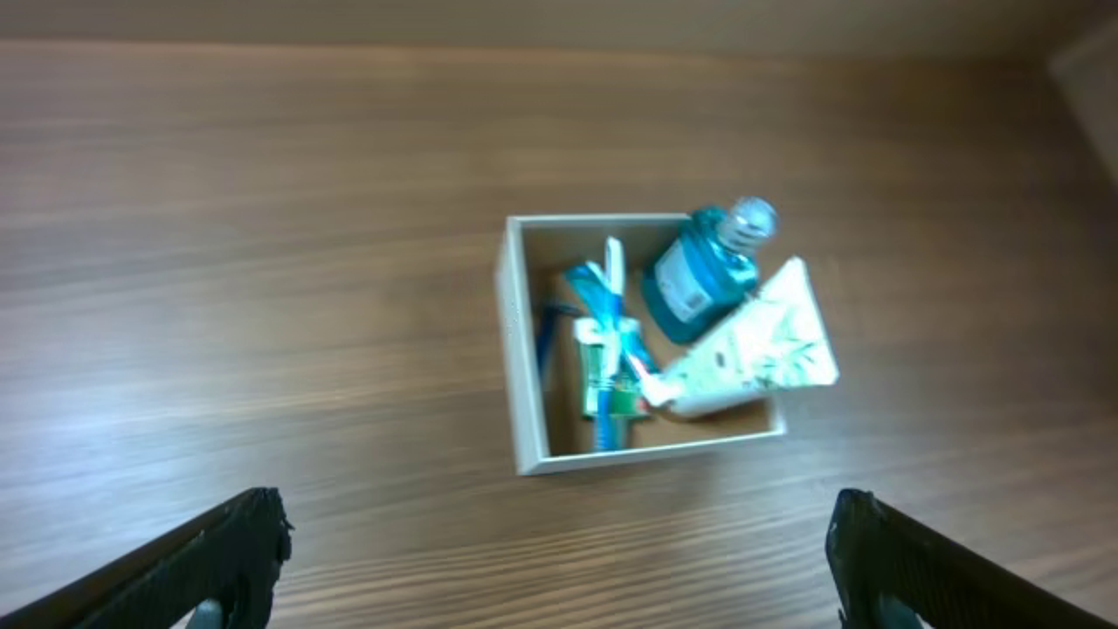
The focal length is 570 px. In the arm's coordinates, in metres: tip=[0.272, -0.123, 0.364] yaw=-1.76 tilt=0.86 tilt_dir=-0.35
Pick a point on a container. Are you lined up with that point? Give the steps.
Container: at (524, 357)
Going straight down, the gripper lands at: (465, 539)
Error right in the image ≈ 0.029 m
Error up in the image ≈ 0.120 m
Image right, in the arm's axes = (cos(yaw), sin(yaw)) = (cos(-1.76), sin(-1.76)) = (-0.188, -0.982)
Image up, in the arm's axes = (-sin(yaw), cos(yaw)) = (0.982, -0.188)
Move = error right * image right + error up * image up = 0.029 * (-0.188, -0.982) + 0.120 * (0.982, -0.188) = (0.112, -0.051) m
Target = tip + move = (0.272, -0.123) + (0.112, -0.051) = (0.384, -0.174) m
Length of the move = sqrt(0.112^2 + (-0.051)^2) = 0.123 m
Lined up (within 0.02 m)? 0.123 >= 0.02, so no
